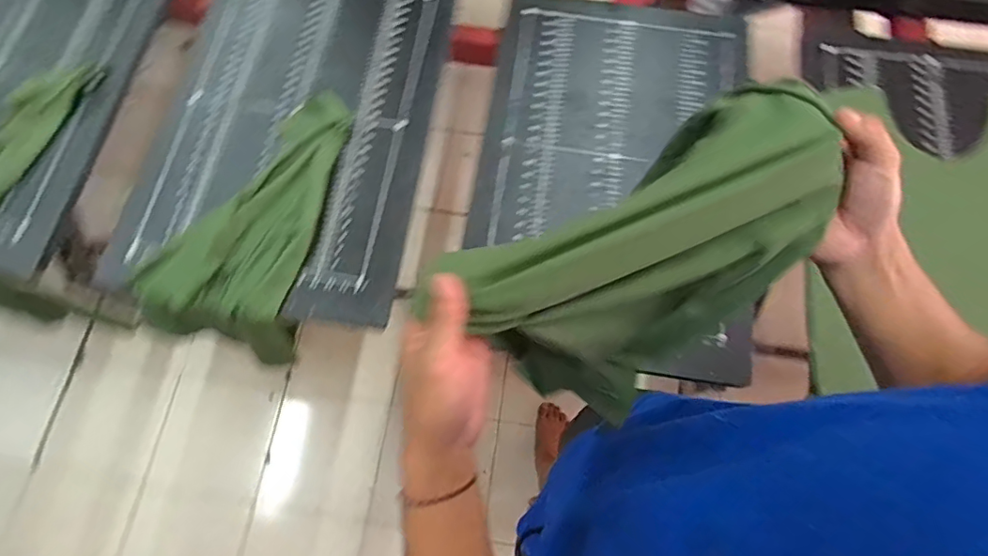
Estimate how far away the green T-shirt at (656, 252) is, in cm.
41.6
